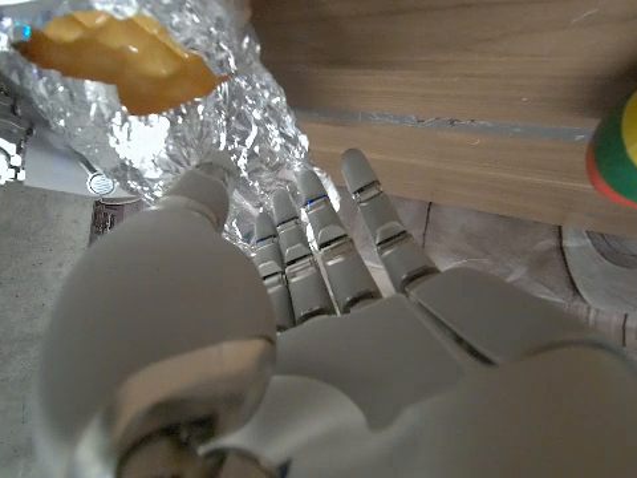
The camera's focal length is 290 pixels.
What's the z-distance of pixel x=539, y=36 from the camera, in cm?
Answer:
approximately 15.3 cm
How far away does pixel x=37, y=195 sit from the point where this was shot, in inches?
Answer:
approximately 26.2 in
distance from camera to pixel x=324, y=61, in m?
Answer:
approximately 0.201 m
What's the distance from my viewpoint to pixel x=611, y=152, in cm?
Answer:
approximately 15.7 cm
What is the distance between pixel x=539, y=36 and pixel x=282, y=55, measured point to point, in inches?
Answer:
approximately 5.5 in
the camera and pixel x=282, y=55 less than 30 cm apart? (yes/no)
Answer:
yes
